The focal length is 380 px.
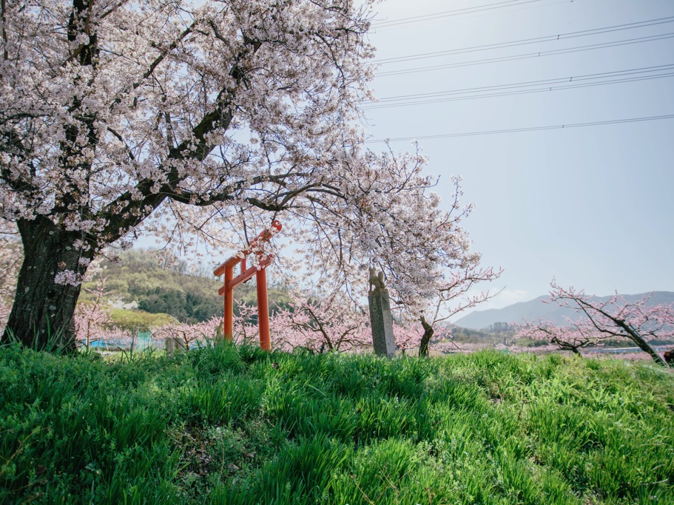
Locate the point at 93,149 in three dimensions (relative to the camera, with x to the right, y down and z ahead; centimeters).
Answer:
(-385, -163, 589)

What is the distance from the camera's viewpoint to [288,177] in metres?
6.26

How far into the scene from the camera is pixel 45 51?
6476mm

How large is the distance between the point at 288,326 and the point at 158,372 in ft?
27.5

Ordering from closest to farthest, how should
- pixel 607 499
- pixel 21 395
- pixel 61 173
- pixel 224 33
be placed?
1. pixel 21 395
2. pixel 607 499
3. pixel 61 173
4. pixel 224 33

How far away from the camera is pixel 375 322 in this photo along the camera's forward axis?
20.0 feet

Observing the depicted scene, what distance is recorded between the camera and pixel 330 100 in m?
6.77

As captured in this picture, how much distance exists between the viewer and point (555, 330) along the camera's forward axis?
1241cm

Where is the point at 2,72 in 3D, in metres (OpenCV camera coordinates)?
(-4.85, -2.62, 5.35)

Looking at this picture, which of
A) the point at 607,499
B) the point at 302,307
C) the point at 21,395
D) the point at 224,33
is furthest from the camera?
the point at 302,307

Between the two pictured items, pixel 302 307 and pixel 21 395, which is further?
pixel 302 307

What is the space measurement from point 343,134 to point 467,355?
397 centimetres

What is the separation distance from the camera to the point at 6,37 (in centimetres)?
576

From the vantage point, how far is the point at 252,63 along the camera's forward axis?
618 centimetres

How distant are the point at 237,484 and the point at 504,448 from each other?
2.06 m

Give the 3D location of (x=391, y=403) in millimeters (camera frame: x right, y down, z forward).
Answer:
(442, 1245, 3159)

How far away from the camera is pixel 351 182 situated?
19.8ft

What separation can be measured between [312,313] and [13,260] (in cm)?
1069

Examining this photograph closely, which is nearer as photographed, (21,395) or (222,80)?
(21,395)

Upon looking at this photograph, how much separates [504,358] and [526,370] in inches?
16.4

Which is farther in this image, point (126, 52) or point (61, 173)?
point (126, 52)

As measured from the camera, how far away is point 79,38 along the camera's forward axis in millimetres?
5957

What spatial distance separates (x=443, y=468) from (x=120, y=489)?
1.89 metres
